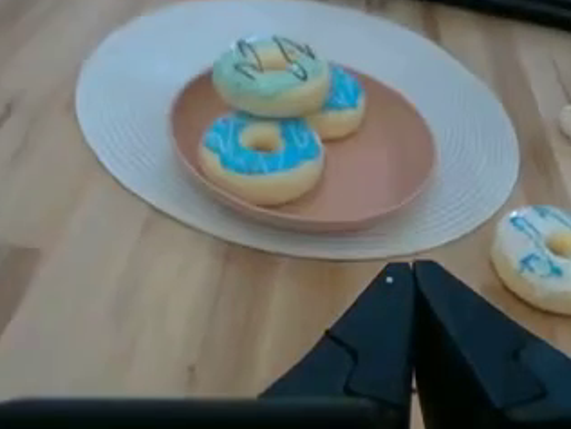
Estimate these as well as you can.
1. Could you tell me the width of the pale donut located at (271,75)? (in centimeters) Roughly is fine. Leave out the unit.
8
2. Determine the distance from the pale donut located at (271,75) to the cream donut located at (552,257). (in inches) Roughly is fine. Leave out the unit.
9
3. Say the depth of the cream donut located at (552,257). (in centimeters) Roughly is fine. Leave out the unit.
37
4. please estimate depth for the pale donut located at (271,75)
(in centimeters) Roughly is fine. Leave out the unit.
40
